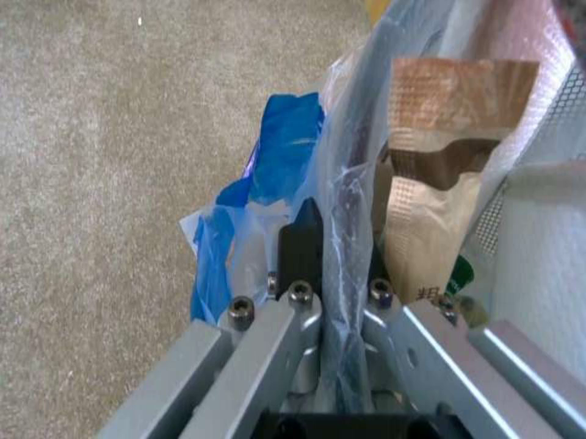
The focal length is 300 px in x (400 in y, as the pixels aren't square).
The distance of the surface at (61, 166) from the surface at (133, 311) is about 6.6in.
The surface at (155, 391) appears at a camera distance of 2.6in.
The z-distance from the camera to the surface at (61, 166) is 14.2in.
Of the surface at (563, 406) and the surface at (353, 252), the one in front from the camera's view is the surface at (563, 406).
